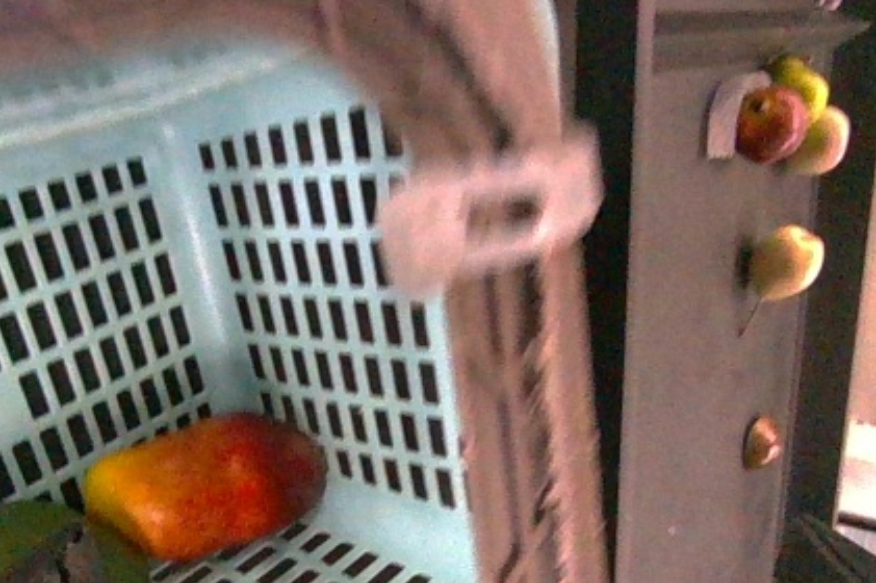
<question>Pushing the mango located at column 209, row 486 leftward: does that bring it nearer the image centre?</question>
<answer>no</answer>
<question>If you sort the mango located at column 209, row 486 and the handle located at column 519, row 504 by negative x ascending, which is at index 0, the handle located at column 519, row 504 or the mango located at column 209, row 486?</question>
<answer>the handle</answer>
<question>If the rule is 'grab the handle located at column 519, row 504 unless it is farther from the camera than the mango located at column 209, row 486', should the handle located at column 519, row 504 be grabbed?</question>
<answer>yes</answer>
